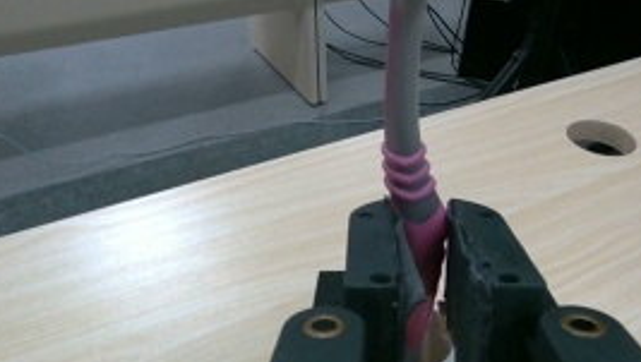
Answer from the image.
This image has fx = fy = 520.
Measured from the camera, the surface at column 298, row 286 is 0.9 feet away.
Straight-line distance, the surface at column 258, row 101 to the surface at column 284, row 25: 0.9 feet.
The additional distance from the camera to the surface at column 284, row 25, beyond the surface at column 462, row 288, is 5.4 feet.
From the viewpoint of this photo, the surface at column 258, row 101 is 5.8 feet away.
